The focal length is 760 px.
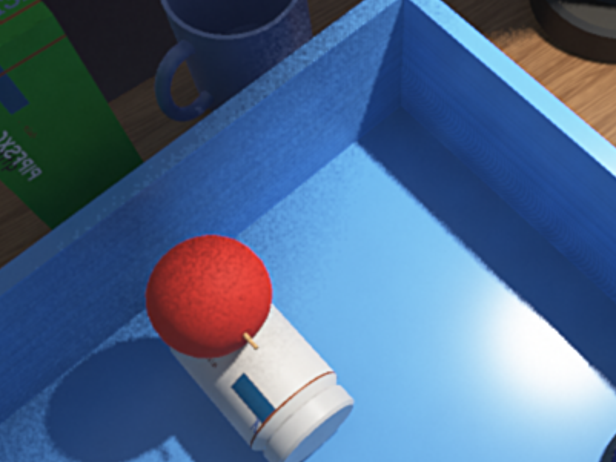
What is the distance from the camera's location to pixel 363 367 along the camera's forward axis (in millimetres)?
477

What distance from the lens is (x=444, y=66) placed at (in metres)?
0.461

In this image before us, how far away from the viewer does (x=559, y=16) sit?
1.766 feet

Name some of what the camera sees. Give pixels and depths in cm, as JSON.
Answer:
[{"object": "box", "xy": [0, 77], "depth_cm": 36.4}, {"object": "mug", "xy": [229, 0], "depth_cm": 56.6}]

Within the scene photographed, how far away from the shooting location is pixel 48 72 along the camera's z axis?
37.9 cm

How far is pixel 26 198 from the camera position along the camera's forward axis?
17.19 inches

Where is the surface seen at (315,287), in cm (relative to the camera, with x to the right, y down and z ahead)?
(0.6, 3.8, 50.2)

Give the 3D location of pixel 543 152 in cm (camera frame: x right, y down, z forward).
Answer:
(13.6, -4.6, 43.1)

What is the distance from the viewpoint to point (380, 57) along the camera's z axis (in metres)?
0.481

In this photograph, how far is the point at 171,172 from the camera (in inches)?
16.38

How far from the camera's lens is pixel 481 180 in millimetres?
522
